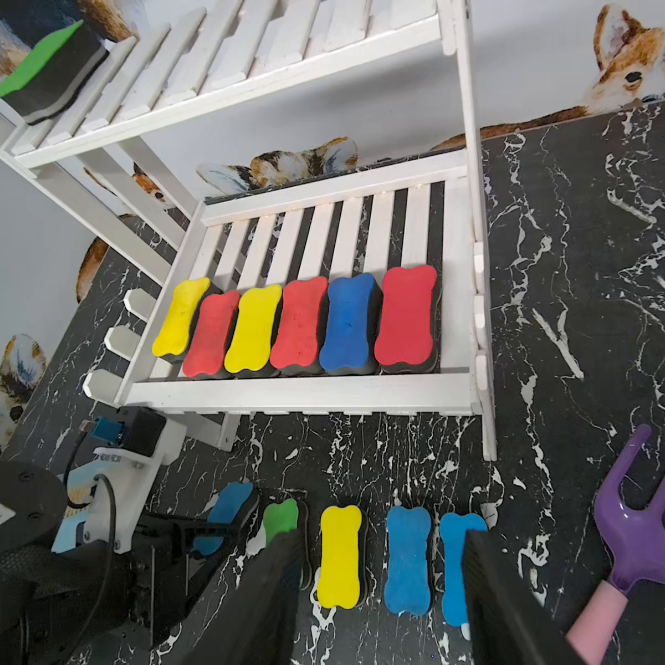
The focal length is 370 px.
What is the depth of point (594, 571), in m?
0.276
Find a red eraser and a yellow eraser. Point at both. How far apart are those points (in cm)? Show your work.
Red eraser: pixel (204, 363), depth ≈ 28.3 cm
Yellow eraser: pixel (341, 520), depth ≈ 33.1 cm
Gap across the image ≈ 16.5 cm
Depth gap = 33.1 - 28.3 = 4.8 cm
Straight-line distance = √(gap across the image² + depth gap²) = √(16.5² + 4.8²) = 17.2 cm
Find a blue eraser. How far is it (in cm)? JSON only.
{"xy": [407, 594], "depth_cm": 28.8}
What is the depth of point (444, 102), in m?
0.518
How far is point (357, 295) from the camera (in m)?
0.264
